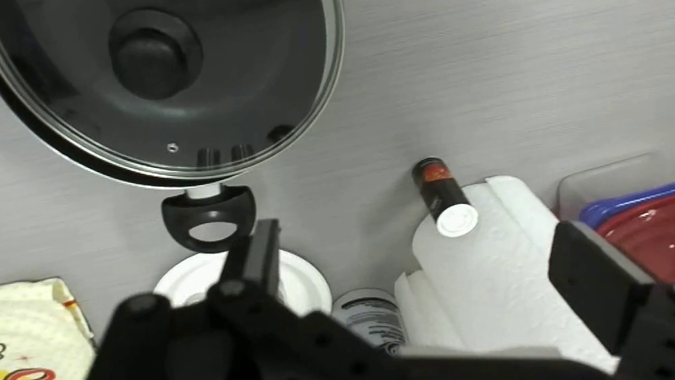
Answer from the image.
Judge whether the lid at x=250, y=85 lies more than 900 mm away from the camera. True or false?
false
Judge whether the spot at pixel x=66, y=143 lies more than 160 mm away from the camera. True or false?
true
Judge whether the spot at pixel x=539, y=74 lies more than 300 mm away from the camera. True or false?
true
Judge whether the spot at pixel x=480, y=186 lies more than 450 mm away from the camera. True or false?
true
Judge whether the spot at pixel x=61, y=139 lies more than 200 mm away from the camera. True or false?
true
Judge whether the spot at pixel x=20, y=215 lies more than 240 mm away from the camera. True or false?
true
